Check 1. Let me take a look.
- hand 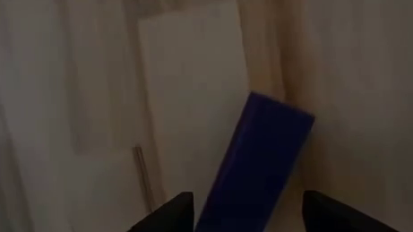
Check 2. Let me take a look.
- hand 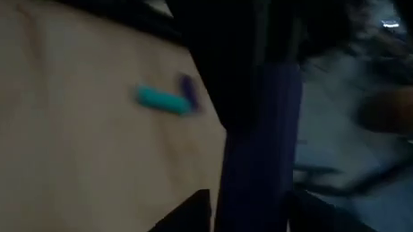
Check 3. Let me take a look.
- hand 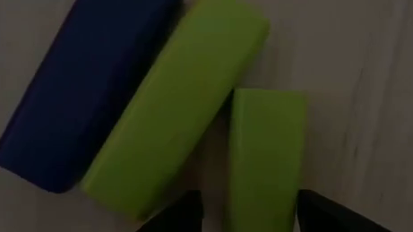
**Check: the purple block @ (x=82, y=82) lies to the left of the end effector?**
yes

